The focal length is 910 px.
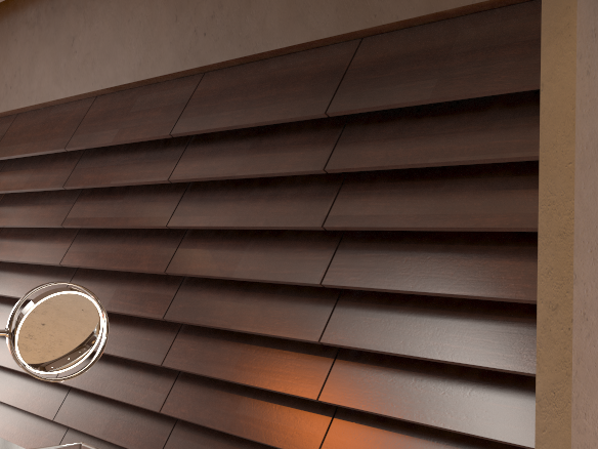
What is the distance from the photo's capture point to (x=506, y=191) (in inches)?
98.6

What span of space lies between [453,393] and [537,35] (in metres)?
1.04

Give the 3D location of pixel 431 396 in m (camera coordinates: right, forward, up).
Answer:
(0.39, 2.67, -0.50)

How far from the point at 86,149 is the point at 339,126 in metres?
1.93

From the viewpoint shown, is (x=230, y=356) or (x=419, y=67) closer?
(x=419, y=67)

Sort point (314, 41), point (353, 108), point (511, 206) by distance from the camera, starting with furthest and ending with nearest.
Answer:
point (314, 41), point (353, 108), point (511, 206)

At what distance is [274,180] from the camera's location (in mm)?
3386

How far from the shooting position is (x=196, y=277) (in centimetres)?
377

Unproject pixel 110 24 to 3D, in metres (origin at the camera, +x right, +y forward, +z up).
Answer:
(-0.91, 4.40, 0.96)

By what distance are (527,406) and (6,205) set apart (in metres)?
3.67

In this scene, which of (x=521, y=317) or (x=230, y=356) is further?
(x=230, y=356)

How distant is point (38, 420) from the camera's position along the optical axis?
4.82 meters

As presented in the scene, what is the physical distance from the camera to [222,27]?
3.65 metres

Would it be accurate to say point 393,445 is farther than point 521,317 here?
Yes

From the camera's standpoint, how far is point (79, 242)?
451 centimetres

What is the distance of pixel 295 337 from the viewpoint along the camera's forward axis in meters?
3.11

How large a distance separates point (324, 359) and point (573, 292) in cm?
120

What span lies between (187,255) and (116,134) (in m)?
0.81

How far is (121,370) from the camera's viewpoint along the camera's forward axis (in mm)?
4147

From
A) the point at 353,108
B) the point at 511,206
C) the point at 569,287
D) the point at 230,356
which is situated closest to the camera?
the point at 569,287

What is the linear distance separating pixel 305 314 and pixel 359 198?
47cm

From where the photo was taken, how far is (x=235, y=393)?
11.4 ft

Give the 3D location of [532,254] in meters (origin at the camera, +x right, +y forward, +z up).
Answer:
(0.63, 2.44, -0.08)
